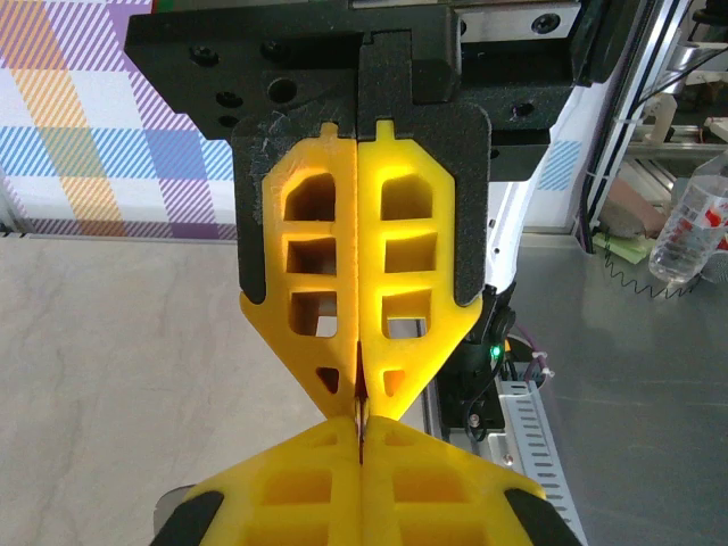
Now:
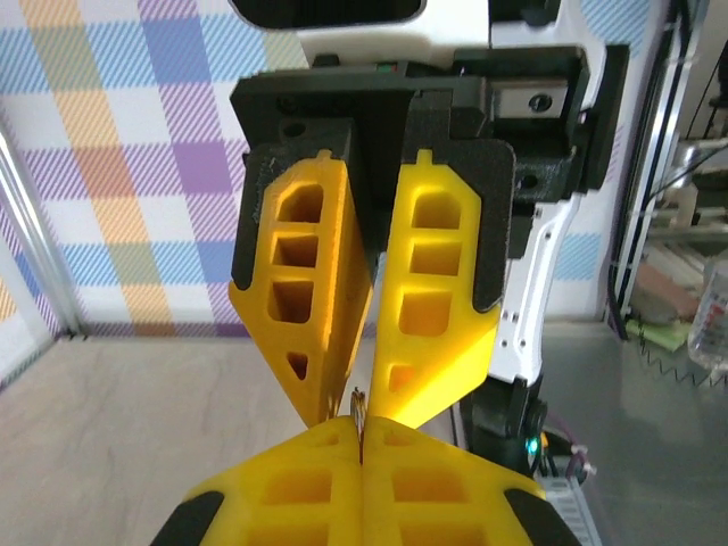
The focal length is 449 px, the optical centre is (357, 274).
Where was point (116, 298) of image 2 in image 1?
[55, 193]
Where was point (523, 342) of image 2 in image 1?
[497, 250]
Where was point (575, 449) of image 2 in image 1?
[535, 355]
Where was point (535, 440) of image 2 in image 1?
[498, 346]
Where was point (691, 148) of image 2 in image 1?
[690, 50]
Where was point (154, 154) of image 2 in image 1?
[85, 17]
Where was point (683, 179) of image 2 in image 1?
[675, 84]
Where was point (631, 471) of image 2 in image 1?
[586, 375]
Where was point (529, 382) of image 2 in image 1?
[499, 290]
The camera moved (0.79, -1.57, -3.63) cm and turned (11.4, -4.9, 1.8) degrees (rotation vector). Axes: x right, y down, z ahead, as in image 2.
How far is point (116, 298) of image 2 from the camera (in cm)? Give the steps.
Same point in image 1: (55, 193)
Lens distortion: small
Corrected for the turn = (55, 193) rotated by (-11.4, 4.9, -1.8) degrees = (111, 293)
Shift in x = 111 - 116 = -5 px, too small to triangulate
Estimated depth ≈ 88.7 cm
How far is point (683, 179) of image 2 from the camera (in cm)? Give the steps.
Same point in image 1: (675, 84)
Lens distortion: small
Corrected for the turn = (675, 84) rotated by (-11.4, 4.9, -1.8) degrees = (708, 164)
Shift in x = 708 - 683 = 25 px
Pixels from centre = 708 - 357 = 351 px
Depth = (focal length * move right - pixels from centre * move ahead) / shift = (449 * 0.79 - 351 * (-3.63)) / 25 = (354.71 - (-1274.13)) / 25 = 1628.84 / 25 = 65.2 cm
